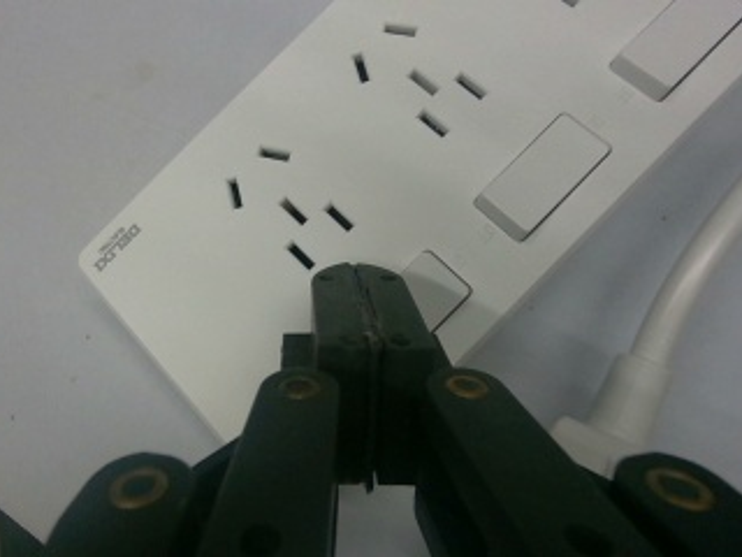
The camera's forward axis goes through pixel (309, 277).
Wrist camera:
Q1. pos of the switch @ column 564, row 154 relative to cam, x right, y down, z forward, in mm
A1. (57, -28, 113)

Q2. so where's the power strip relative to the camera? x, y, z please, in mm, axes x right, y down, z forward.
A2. (34, -36, 119)

